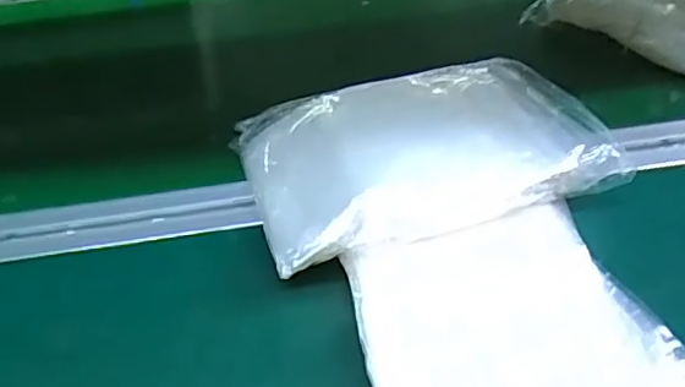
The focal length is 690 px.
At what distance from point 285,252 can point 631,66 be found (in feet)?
1.051

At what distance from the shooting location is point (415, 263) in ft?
1.184

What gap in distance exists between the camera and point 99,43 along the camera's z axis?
2.385ft

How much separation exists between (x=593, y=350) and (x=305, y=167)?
0.579 feet

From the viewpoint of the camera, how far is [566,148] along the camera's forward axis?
37.8 centimetres

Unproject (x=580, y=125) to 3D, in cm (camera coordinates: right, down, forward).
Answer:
(13.6, -3.9, 39.3)

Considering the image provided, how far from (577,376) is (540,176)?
10.6 cm

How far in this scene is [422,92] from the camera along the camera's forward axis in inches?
16.27

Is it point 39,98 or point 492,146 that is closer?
point 492,146

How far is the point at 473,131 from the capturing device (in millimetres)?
390

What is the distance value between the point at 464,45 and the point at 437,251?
0.393 metres

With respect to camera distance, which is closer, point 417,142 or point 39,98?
point 417,142

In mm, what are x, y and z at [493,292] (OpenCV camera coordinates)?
(77, 50, 351)

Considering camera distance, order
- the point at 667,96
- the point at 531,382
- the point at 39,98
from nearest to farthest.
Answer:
1. the point at 531,382
2. the point at 667,96
3. the point at 39,98

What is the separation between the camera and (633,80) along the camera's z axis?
0.510m

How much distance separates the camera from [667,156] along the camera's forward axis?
1.443 ft

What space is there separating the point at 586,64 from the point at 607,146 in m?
0.190

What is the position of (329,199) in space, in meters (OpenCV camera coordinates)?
(-0.007, 0.003, 0.362)

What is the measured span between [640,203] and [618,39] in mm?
167

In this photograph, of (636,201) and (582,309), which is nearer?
(582,309)

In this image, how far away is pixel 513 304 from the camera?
0.347 meters

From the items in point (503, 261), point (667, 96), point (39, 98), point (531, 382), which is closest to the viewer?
point (531, 382)

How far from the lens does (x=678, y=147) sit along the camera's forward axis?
44.3 centimetres
